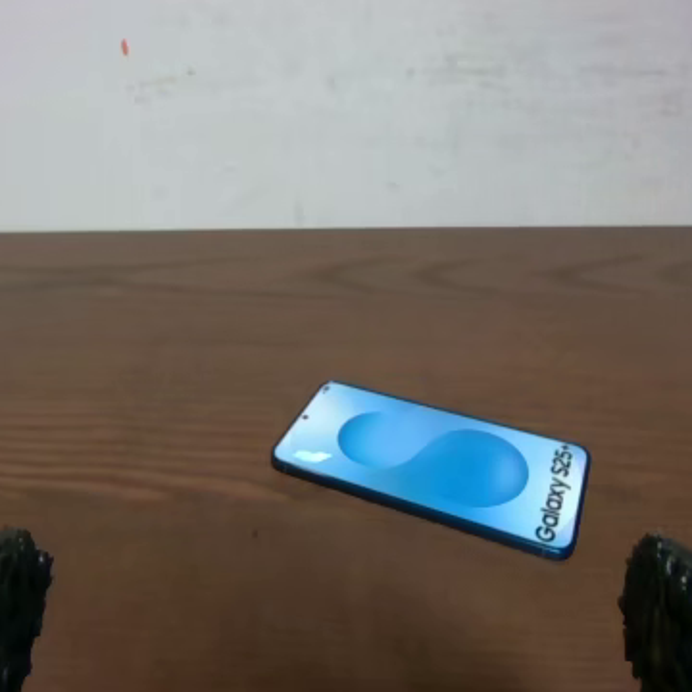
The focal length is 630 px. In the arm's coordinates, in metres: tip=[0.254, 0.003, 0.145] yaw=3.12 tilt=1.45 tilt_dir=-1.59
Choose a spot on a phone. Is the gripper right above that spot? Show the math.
Phone: pixel (473, 473)
Spot straight below the gripper: below the image
Offset right in the image ≈ 0.067 m
Offset up in the image ≈ 0.172 m
Image right, in the arm's axes = (cos(yaw), sin(yaw)) = (cos(3.12), sin(3.12)) = (-1.000, 0.022)
Image up, in the arm's axes = (-sin(yaw), cos(yaw)) = (-0.022, -1.000)
Move = offset right × image right + offset up × image up = 0.067 × (-1.000, 0.022) + 0.172 × (-0.022, -1.000) = (-0.071, -0.171) m
Target = tip + move = (0.254, 0.003) + (-0.071, -0.171) = (0.183, -0.168) m
Length of the move = √((-0.071)² + (-0.171)²) = 0.185 m
Lined up (within 0.02 m)? 0.185 ≥ 0.02, so no
